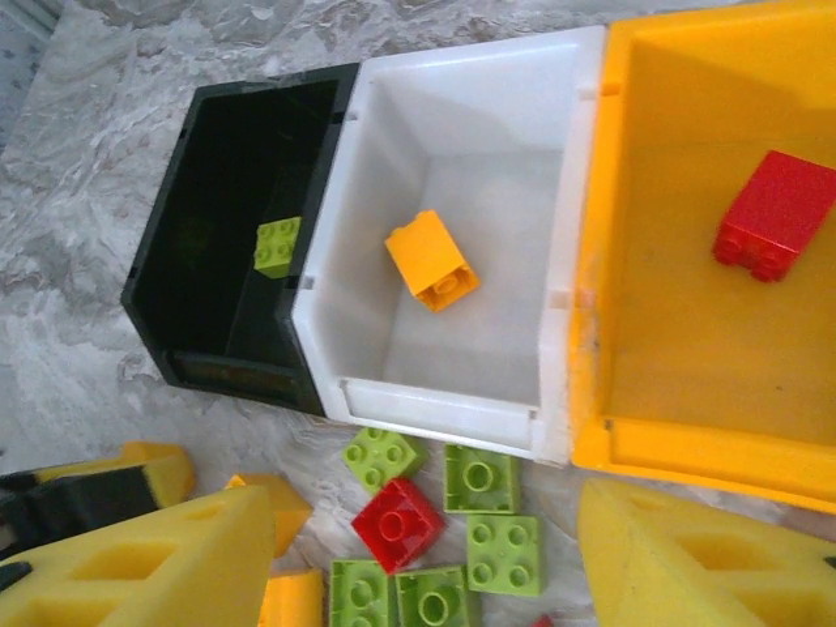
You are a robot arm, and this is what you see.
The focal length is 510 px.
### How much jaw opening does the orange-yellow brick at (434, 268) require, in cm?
3.1

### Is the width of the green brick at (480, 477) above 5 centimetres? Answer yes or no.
no

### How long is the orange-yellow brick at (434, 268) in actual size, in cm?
4.9

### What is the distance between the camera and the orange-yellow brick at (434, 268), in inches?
10.2

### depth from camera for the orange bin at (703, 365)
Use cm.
22.7

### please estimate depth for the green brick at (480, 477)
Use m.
0.237

